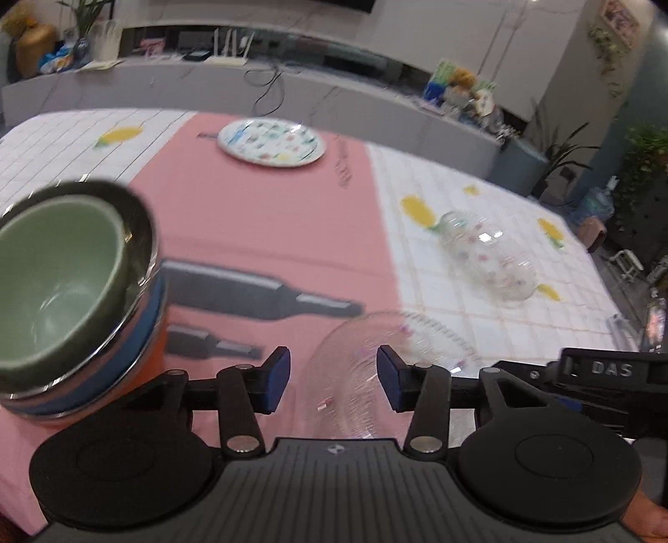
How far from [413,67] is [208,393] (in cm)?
172.4

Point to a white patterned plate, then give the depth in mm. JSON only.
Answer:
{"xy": [272, 142], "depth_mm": 377}

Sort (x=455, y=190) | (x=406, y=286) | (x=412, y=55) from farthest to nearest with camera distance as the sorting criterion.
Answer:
(x=412, y=55), (x=455, y=190), (x=406, y=286)

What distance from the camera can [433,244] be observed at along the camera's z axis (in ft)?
1.08

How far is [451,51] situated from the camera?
119.6 centimetres

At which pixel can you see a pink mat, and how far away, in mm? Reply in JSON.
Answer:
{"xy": [259, 217], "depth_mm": 276}

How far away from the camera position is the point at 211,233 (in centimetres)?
24.6

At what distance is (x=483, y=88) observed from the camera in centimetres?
129.7

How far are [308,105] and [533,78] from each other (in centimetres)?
130.6

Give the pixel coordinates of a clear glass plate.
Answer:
(368, 368)

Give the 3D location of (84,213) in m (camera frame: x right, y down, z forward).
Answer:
(-0.124, -0.033, 0.114)

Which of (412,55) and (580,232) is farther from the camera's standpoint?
(580,232)

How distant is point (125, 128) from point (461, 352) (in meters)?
0.50

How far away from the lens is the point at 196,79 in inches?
41.93

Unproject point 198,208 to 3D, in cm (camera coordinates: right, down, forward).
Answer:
(-12.5, -6.5, 26.3)

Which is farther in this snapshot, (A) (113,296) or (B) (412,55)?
(B) (412,55)

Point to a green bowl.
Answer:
(54, 272)

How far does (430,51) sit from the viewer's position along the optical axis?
1.21 meters

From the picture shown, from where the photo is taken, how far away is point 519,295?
311 millimetres

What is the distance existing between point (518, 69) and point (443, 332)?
1803mm

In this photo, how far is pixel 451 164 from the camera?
145.0cm
